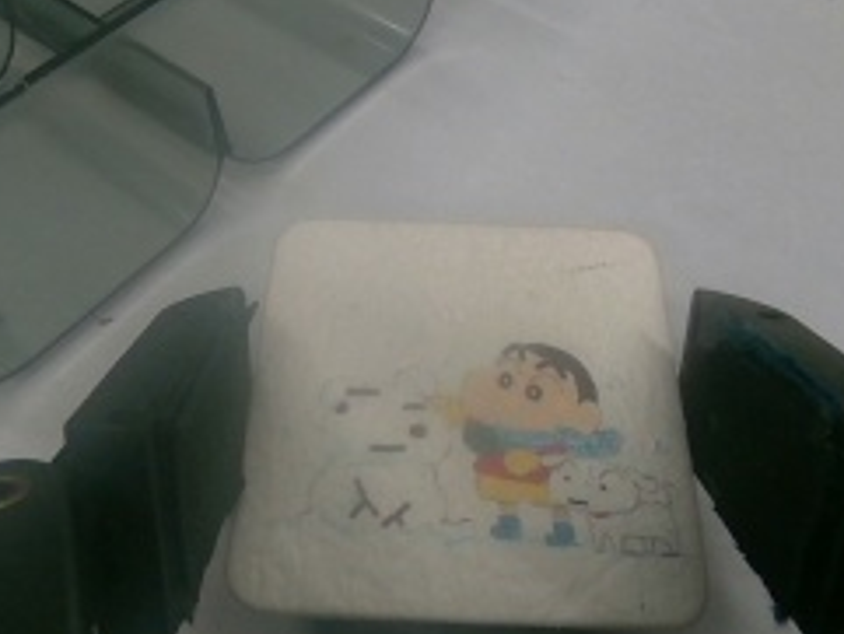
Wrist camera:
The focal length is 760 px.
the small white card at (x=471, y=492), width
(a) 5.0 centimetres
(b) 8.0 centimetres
a
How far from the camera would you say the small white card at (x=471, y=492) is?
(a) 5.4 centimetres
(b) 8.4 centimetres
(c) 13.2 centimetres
b
